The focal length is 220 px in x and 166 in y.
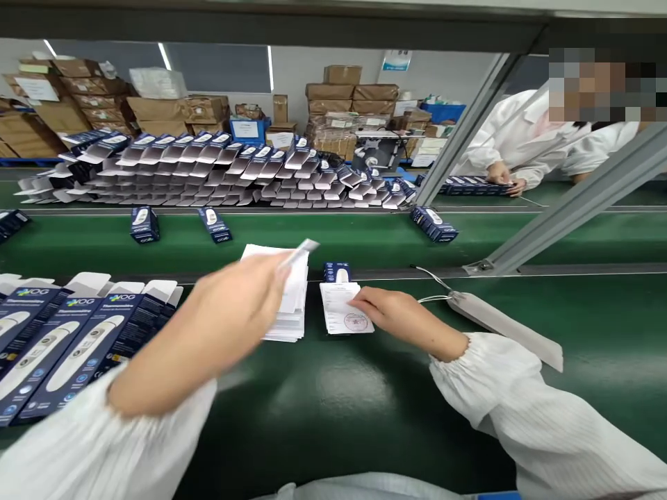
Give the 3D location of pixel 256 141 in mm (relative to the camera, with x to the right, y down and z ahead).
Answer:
(-1022, -1906, 2795)

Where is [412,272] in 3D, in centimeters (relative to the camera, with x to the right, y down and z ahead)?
(17.0, 6.6, 50.7)

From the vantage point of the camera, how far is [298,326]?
0.31 m

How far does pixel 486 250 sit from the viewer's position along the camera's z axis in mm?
649

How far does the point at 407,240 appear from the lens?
647mm

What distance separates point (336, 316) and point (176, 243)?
18.94 inches

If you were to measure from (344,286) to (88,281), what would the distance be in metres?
0.42

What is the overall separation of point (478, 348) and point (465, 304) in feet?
0.61

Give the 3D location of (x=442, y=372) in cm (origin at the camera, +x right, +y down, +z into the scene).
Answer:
(11.8, 18.1, 25.9)

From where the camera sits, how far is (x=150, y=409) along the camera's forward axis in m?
0.11

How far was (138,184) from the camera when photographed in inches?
25.41

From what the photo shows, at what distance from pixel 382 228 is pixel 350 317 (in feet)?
1.39

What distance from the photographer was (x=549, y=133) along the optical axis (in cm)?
98.7

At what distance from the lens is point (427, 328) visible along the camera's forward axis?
25.8 centimetres

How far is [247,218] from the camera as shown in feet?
2.08

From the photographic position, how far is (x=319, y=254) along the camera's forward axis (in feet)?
1.78
